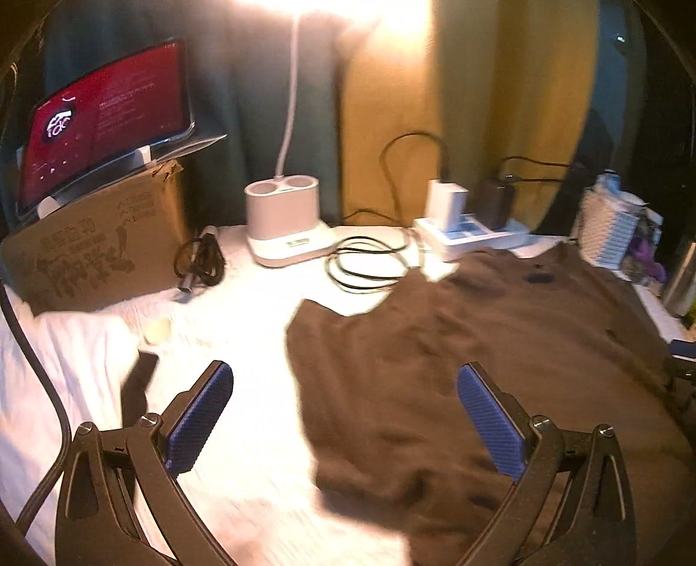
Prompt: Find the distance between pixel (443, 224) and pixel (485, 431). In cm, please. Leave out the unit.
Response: 28.0

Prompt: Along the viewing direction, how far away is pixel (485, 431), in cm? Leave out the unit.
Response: 7.6

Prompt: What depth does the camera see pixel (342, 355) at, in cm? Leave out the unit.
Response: 18.8

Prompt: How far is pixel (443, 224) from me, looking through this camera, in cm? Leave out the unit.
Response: 31.4

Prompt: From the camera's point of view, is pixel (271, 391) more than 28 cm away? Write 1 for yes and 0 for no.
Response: 0

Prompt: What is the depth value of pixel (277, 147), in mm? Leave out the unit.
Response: 284

